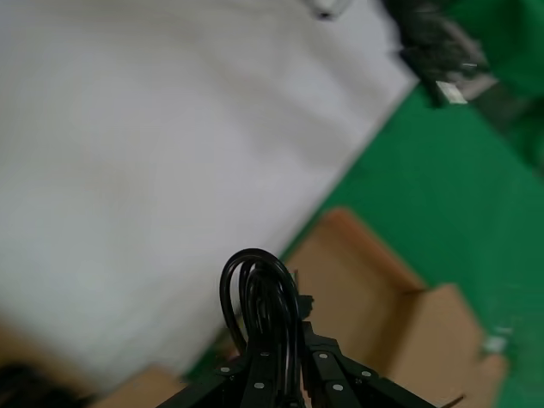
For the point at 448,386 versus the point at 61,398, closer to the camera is the point at 61,398.
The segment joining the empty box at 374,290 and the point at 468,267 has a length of 216 mm.
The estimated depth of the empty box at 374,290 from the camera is 506 mm.
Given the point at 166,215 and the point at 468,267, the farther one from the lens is the point at 468,267.
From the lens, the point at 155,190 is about 422 mm away.
